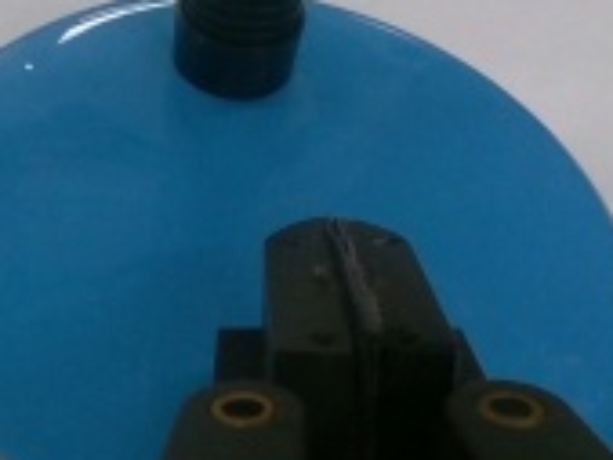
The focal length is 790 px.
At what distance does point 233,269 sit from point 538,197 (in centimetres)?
6.0

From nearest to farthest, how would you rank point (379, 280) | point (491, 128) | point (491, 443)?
point (491, 443)
point (379, 280)
point (491, 128)

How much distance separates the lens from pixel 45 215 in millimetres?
126

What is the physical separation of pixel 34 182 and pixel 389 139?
65mm

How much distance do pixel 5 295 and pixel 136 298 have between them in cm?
2.0

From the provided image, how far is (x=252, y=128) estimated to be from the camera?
0.481ft

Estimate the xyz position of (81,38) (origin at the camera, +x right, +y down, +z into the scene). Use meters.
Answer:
(-0.044, -0.038, 0.154)

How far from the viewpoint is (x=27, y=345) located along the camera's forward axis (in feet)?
0.366

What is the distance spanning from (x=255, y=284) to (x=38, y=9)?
0.374ft

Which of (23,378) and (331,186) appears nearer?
(23,378)

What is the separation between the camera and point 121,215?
12.9 centimetres

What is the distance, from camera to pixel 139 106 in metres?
0.145

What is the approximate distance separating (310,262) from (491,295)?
0.156 ft

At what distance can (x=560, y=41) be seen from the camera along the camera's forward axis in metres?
0.229

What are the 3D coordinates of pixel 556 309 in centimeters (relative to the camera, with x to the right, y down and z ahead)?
(4.1, 1.3, 13.4)

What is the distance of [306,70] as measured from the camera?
15.9cm

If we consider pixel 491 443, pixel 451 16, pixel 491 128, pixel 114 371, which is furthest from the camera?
pixel 451 16

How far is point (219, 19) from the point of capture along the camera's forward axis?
142 millimetres

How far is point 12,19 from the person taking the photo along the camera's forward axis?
0.193m

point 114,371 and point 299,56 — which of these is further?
point 299,56

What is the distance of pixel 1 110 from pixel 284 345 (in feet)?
0.282

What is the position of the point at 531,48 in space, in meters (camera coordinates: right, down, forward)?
(0.061, -0.049, 0.224)

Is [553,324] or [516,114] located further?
[516,114]
